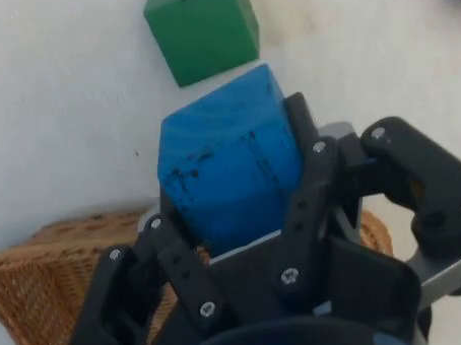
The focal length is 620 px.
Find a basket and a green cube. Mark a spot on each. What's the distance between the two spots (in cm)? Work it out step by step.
Basket: pixel (40, 295), depth ~ 51.7 cm
Green cube: pixel (203, 28), depth ~ 34.1 cm
Gap across the image ~ 20.6 cm
Depth gap = 51.7 - 34.1 = 17.6 cm
Distance = sqrt(gap across the image**2 + depth gap**2) = sqrt(20.6**2 + 17.6**2) = 27.1 cm
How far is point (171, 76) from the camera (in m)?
0.41
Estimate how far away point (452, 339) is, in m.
0.54
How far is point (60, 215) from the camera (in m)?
0.50
